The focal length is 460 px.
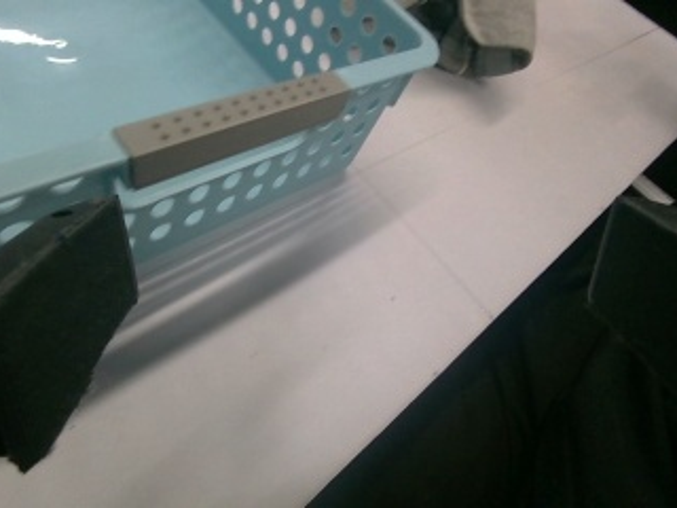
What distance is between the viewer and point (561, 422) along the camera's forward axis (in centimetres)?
27.9

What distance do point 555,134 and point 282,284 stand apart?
0.867 ft

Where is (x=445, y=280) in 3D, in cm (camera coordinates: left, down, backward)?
(-5.5, 1.4, -23.6)

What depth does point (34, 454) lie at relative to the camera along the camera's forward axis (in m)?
0.06

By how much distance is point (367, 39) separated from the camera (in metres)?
0.21

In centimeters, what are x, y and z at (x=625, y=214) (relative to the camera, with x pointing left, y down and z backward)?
(-5.1, -0.7, -8.2)

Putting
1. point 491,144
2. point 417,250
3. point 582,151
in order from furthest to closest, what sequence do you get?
1. point 582,151
2. point 491,144
3. point 417,250

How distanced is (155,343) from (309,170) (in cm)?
10.3

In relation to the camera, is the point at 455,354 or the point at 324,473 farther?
the point at 455,354

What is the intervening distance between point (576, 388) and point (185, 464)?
240 mm

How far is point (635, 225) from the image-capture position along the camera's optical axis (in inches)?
3.13

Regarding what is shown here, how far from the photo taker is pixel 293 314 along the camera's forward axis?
0.20m

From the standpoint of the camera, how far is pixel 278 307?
19.6 cm

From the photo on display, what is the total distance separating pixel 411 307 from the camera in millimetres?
219

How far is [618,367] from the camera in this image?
0.912 ft

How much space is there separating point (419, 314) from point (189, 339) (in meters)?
0.10

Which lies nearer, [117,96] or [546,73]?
[117,96]
